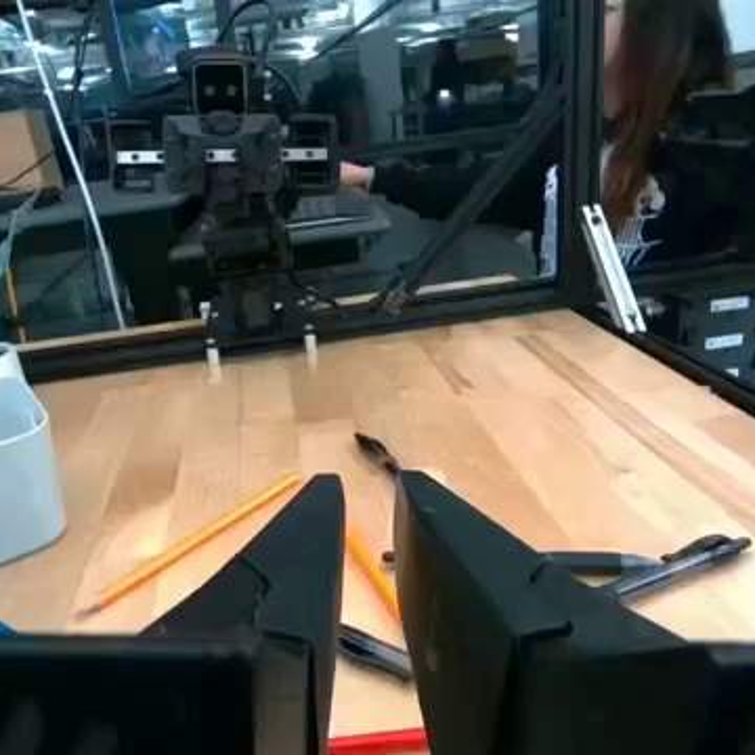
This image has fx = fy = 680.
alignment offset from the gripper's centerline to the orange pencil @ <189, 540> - 0.085 m left / 0.181 m down
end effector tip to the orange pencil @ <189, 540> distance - 0.335 m
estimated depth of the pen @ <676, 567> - 0.338 m
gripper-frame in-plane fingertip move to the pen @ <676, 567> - 0.174 m right / 0.146 m down
